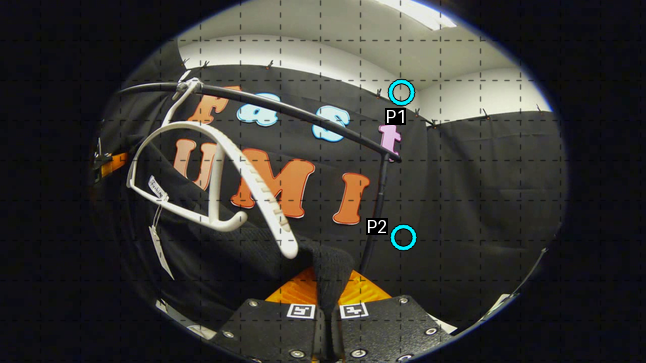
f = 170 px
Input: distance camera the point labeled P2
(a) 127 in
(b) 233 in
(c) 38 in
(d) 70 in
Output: c
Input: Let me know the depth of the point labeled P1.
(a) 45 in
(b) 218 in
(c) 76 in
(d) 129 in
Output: c
